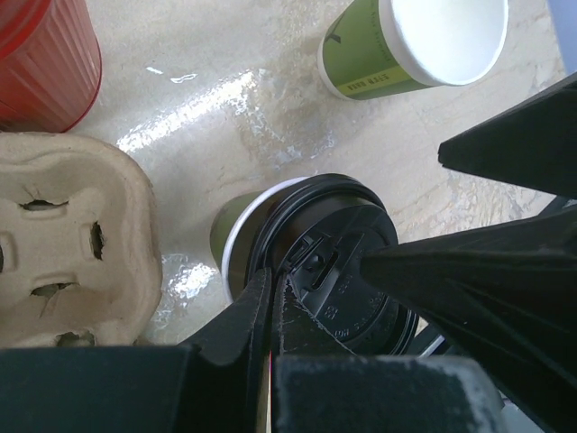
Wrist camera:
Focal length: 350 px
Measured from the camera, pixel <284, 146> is 28 centimeters away.
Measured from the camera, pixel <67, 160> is 15 centimeters away.
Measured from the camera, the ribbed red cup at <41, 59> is 12 centimeters away.
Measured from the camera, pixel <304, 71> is 28 centimeters away.
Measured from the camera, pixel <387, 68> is 21 centimeters away.
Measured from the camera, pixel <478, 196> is 38 centimeters away.
